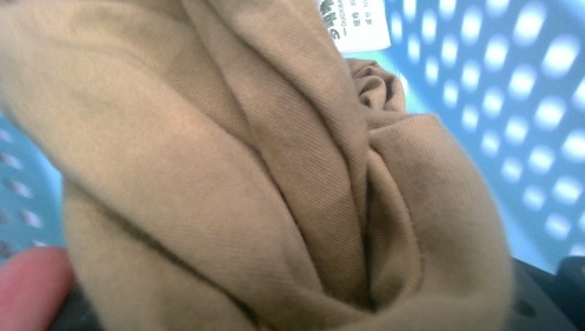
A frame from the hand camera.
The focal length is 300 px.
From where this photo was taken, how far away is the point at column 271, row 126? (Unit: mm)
It's roughly 68 millimetres from the lens.
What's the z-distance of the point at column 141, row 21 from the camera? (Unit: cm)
It's about 7.2 centimetres away.
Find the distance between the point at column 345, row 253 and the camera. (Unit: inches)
2.9 inches from the camera.
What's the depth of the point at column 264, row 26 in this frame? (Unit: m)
I'd estimate 0.064 metres.
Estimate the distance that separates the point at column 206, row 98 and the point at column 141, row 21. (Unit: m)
Around 0.024 metres.
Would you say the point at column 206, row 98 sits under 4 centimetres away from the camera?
No
